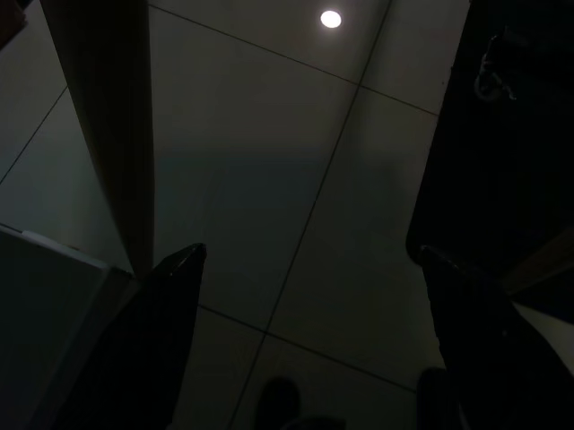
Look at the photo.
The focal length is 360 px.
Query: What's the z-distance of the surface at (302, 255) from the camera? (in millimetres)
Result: 732mm.
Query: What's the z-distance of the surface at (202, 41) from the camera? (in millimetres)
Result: 862mm.
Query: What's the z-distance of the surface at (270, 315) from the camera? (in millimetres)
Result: 691mm.
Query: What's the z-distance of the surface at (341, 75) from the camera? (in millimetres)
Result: 871mm.
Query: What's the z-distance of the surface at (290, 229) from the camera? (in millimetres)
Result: 747mm.
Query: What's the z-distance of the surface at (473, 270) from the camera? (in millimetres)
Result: 91mm.
